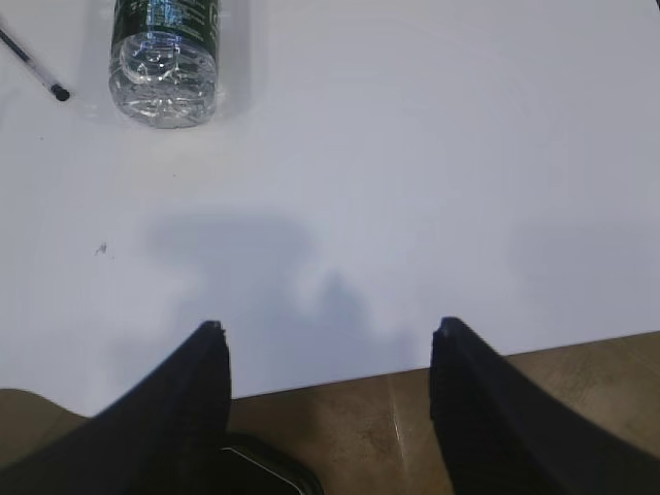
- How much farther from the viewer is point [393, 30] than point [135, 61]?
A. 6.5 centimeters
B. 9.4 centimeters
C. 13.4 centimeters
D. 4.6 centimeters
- A
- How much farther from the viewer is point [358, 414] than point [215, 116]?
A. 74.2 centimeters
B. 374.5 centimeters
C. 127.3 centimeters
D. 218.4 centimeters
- A
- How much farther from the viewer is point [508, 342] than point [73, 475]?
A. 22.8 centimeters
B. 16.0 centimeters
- A
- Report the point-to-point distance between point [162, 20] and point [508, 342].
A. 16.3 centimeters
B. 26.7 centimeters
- B
